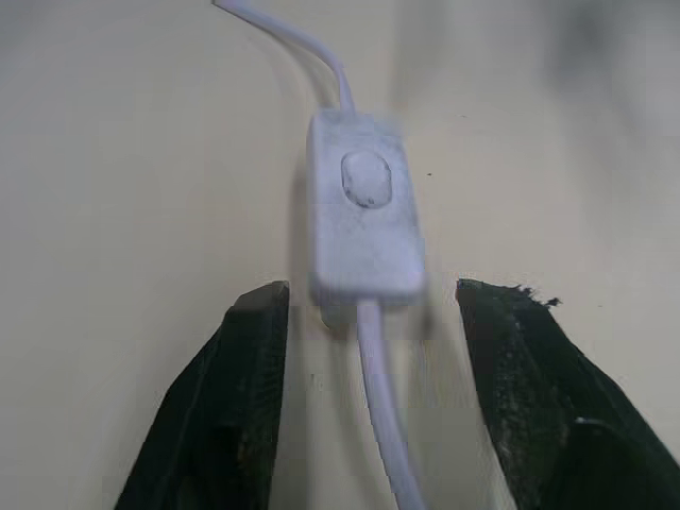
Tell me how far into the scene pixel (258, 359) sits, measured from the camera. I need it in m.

0.073 metres from the camera.

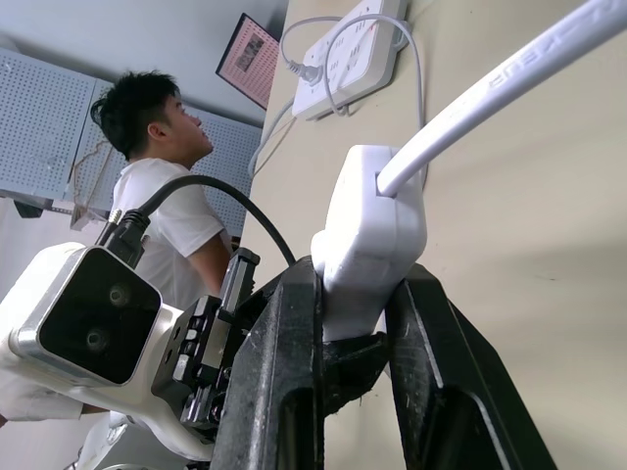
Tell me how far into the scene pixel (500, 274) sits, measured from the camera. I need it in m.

0.194 metres from the camera.

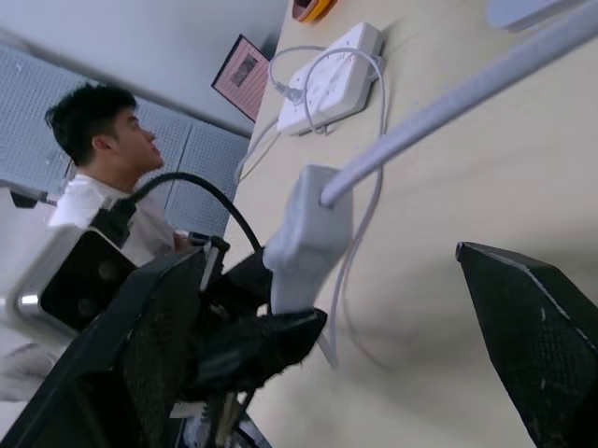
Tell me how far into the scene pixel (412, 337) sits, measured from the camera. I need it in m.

0.220 metres from the camera.

